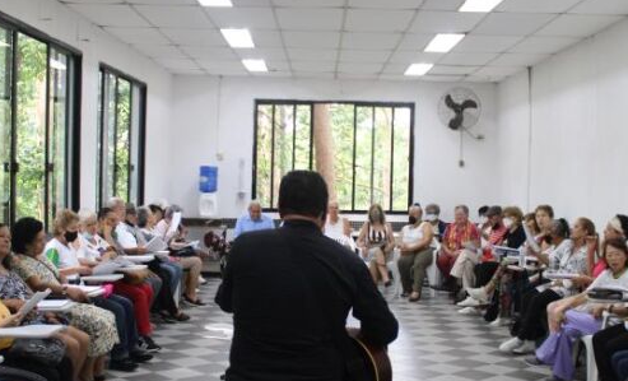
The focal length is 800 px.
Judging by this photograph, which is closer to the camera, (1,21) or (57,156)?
(1,21)

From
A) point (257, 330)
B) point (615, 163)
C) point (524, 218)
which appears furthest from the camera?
point (524, 218)

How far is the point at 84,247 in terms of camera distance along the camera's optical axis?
6849 millimetres

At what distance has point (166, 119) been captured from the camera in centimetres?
1300

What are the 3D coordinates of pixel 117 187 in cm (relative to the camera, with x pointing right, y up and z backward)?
(-262, 3, -1058)

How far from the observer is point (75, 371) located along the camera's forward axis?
194 inches

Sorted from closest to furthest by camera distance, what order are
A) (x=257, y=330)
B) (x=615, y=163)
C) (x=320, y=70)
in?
1. (x=257, y=330)
2. (x=615, y=163)
3. (x=320, y=70)

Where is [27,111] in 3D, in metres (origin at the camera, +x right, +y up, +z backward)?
(-2.65, 0.73, -7.34)

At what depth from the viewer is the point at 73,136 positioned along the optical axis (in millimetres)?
8472

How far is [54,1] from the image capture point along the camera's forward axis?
7.73 metres

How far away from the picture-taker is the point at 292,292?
89.7 inches

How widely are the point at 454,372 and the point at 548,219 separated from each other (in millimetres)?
3244

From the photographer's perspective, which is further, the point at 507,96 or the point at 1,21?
the point at 507,96

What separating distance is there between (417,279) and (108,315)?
6.18m

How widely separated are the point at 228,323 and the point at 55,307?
4042 millimetres

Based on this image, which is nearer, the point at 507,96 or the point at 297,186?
the point at 297,186

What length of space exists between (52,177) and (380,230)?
5.00m

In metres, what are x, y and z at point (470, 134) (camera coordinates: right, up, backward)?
(2.64, 0.94, -13.46)

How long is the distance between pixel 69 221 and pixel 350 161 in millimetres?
7637

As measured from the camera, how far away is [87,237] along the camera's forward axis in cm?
713

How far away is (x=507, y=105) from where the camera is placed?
1273 cm

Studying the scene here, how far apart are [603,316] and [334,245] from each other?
426 cm

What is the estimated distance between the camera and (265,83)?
1345 centimetres
